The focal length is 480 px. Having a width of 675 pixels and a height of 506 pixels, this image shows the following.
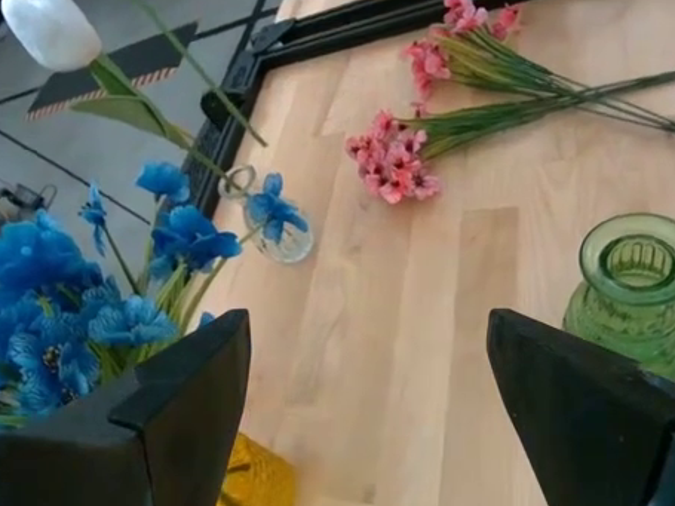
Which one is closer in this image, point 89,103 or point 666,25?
point 89,103

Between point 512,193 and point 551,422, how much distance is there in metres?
0.372

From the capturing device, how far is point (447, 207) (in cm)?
44.9

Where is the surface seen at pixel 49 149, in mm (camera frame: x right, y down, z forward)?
(-1848, -667, 3023)

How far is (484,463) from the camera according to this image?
1.074ft

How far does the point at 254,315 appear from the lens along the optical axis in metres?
0.479

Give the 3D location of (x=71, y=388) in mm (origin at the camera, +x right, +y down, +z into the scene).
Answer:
(-100, 51, 177)

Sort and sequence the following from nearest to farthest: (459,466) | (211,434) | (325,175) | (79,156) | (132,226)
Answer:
(211,434), (459,466), (325,175), (132,226), (79,156)

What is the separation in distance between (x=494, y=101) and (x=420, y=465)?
0.350 metres

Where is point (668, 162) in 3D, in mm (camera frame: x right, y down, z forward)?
(261, -72, 383)

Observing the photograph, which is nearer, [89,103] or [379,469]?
[89,103]

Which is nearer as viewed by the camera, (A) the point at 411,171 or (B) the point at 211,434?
(B) the point at 211,434

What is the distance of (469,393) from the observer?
355mm

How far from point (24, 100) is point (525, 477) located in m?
4.447

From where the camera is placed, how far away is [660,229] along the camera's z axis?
23.1cm

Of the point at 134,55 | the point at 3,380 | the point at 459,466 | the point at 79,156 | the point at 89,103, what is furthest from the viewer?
the point at 134,55

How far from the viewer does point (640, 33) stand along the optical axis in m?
0.460

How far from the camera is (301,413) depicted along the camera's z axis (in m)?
0.402

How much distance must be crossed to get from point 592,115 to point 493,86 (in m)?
0.097

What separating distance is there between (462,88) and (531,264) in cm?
22.4

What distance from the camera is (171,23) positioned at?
327.6 centimetres

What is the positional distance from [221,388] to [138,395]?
0.064ft

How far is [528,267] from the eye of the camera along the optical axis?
387mm
